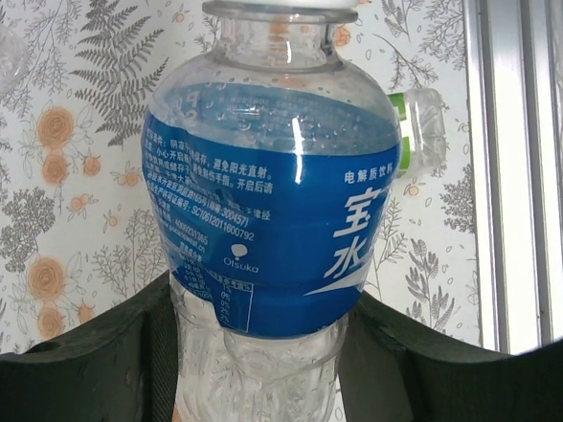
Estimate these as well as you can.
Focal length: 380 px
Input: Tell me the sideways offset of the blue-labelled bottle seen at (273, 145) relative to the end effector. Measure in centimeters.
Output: Maybe 0.3 centimeters to the right.
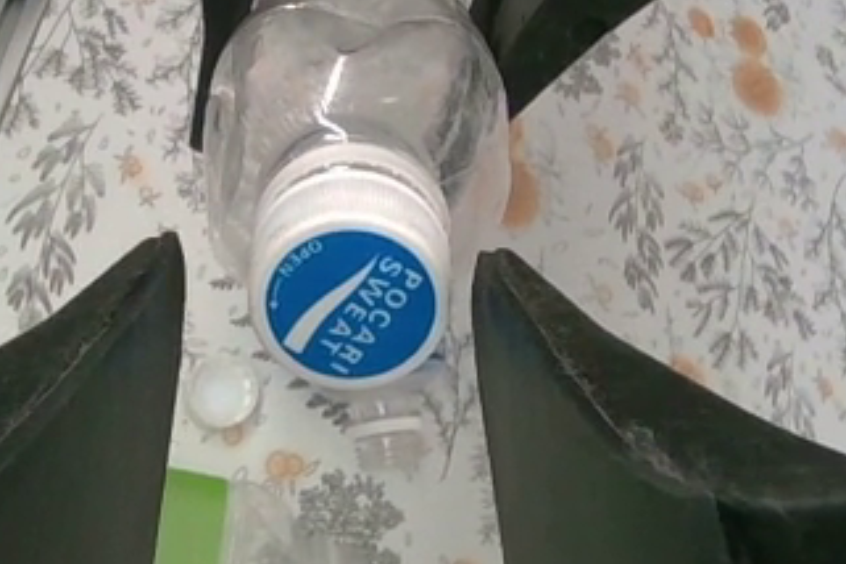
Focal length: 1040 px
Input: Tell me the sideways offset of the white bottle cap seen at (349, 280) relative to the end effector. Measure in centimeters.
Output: Maybe 0.3 centimeters to the right.
